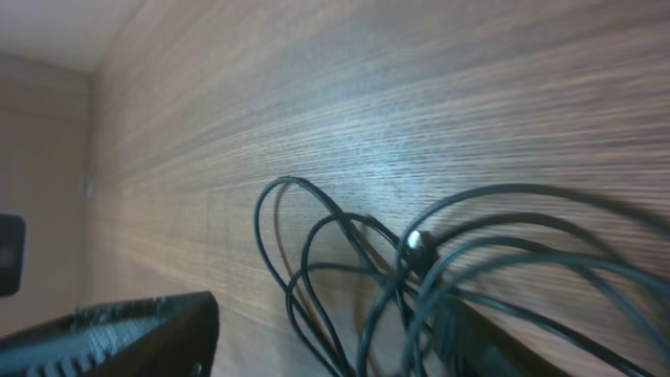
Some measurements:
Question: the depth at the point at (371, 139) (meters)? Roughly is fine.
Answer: 0.19

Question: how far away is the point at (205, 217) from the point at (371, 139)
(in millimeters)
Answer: 207

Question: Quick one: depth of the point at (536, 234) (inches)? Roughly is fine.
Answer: 5

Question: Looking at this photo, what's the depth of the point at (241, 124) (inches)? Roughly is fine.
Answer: 11

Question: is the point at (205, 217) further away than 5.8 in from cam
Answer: yep

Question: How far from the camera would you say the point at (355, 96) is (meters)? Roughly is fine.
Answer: 0.20

